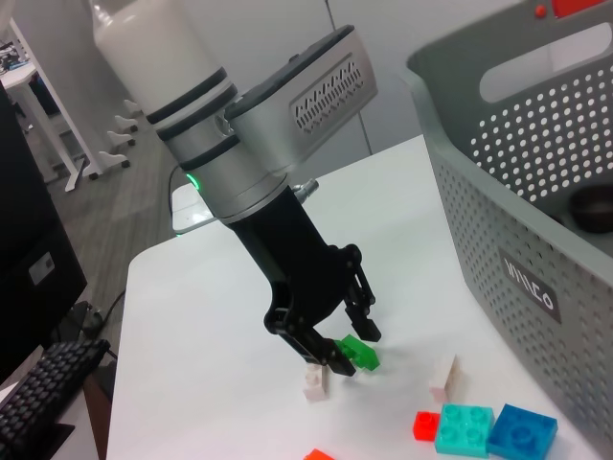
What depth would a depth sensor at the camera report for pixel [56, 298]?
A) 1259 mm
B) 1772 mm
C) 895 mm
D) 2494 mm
C) 895 mm
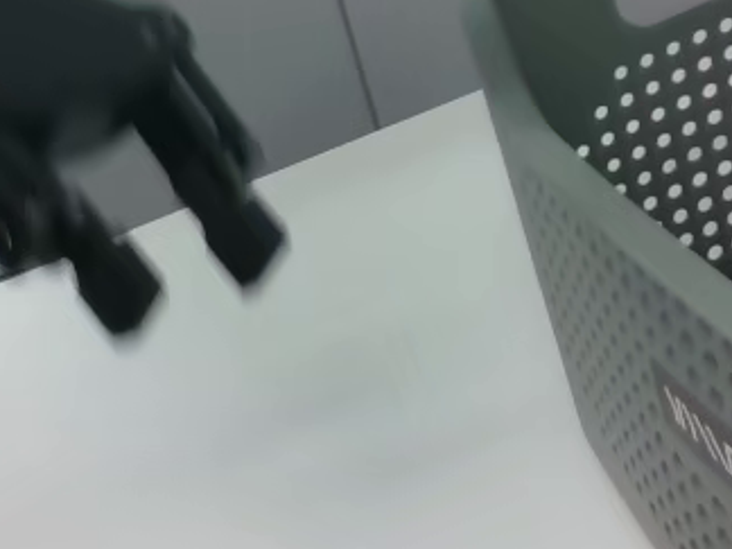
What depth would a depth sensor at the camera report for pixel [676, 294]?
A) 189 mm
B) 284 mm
B) 284 mm
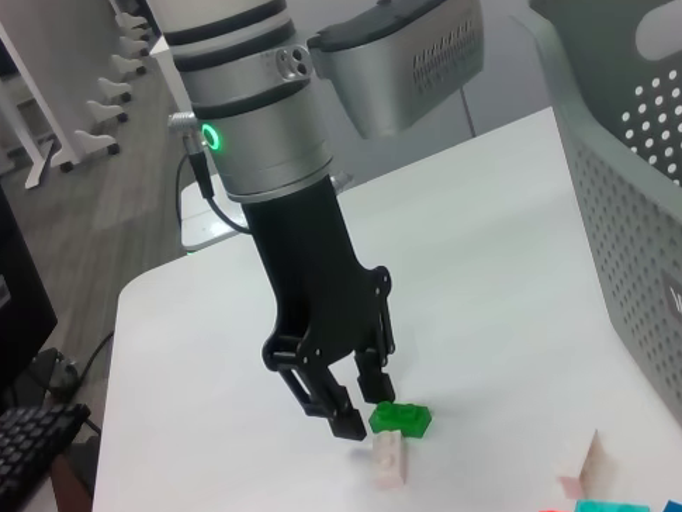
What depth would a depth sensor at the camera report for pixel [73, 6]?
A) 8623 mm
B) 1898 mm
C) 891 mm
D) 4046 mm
D) 4046 mm
